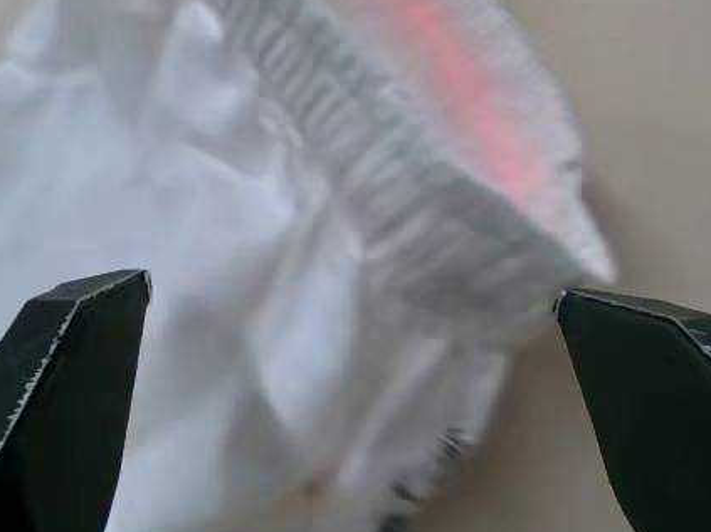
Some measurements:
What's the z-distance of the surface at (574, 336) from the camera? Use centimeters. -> 9.8 cm.
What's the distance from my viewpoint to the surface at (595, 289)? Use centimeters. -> 10.0 cm.
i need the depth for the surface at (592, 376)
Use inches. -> 3.7 in.
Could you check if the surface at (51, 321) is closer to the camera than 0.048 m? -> No.
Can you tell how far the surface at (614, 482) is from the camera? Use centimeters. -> 8.6 cm.
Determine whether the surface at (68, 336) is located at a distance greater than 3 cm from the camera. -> Yes.
